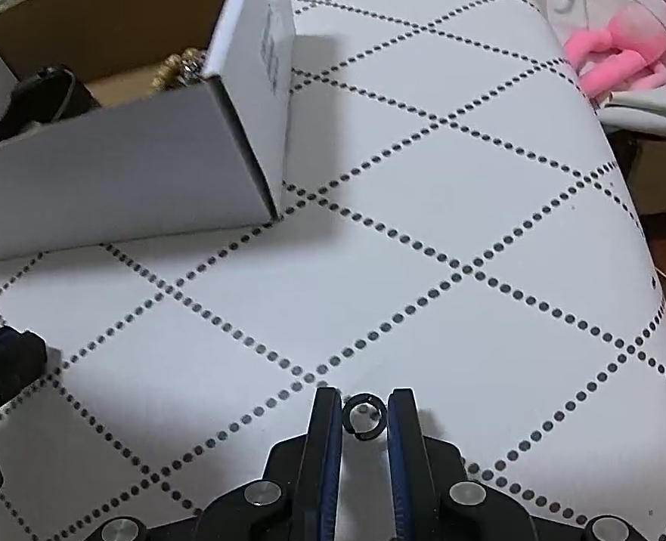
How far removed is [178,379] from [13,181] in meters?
0.091

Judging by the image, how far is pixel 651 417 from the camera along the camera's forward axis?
118mm

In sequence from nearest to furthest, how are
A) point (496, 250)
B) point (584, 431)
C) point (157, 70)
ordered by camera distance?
point (584, 431), point (496, 250), point (157, 70)

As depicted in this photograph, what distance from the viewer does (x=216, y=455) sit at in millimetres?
135

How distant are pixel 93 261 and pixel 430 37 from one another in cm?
18.3

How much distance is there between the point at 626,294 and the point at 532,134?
0.073 metres

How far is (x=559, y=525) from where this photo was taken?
6.6 cm

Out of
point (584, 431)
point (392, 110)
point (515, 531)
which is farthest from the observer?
point (392, 110)

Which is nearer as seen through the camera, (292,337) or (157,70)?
(292,337)

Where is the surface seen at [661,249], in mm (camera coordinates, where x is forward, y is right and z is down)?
(571, 486, -35)

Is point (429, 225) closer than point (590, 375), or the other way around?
point (590, 375)

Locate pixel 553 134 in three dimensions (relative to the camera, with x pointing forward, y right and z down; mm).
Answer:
(168, 88, -56)

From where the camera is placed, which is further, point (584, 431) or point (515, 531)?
point (584, 431)

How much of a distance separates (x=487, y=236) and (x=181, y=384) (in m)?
0.115

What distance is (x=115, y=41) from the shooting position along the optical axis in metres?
0.207

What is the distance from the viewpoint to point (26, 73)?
0.213m

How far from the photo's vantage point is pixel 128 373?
0.496 ft

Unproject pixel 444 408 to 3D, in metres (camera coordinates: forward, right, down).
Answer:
(0.132, 0.033, 0.041)

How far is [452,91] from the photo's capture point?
185mm

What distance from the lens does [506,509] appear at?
0.068 m

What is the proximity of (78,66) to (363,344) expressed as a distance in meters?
0.218

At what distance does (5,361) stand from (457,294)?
0.159 meters

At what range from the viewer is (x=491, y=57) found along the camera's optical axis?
0.630 ft
